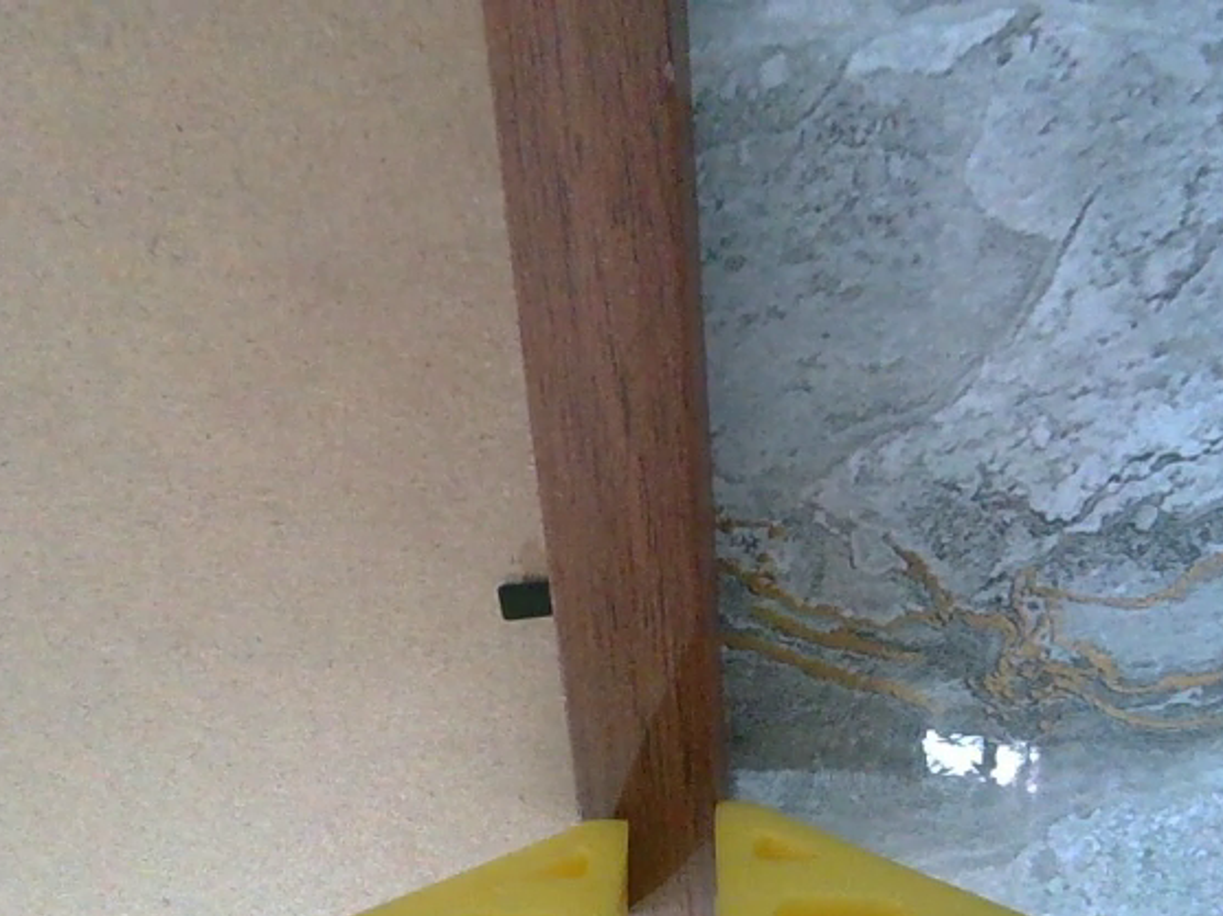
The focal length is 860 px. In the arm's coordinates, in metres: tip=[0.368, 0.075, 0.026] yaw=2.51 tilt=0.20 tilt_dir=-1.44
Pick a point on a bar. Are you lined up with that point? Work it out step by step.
Bar: pixel (600, 330)
Spot straight below the gripper: (666, 853)
Gap right in the image ≈ -0.005 m
Gap up in the image ≈ 0.056 m
Image right, in the arm's axes = (cos(yaw), sin(yaw)) = (cos(2.51), sin(2.51)) = (-0.807, 0.590)
Image up, in the arm's axes = (-sin(yaw), cos(yaw)) = (-0.590, -0.807)
Move = gap right · image right + gap up · image up = -0.005 · (-0.807, 0.590) + 0.056 · (-0.590, -0.807) = (-0.029, -0.048) m
Target = tip + move = (0.368, 0.075) + (-0.029, -0.048) = (0.339, 0.027) m
Distance to move = √((-0.029)² + (-0.048)²) = 0.056 m
Lined up (within 0.02 m)? 0.056 ≥ 0.02, so no
